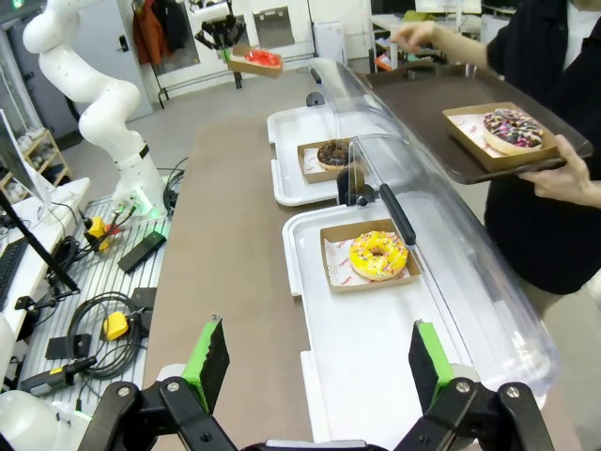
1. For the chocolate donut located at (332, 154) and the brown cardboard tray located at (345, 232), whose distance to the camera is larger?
chocolate donut
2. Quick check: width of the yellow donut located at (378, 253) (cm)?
9.3
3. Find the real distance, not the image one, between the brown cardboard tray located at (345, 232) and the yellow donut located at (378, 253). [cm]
8.0
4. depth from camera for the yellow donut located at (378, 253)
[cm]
53.9
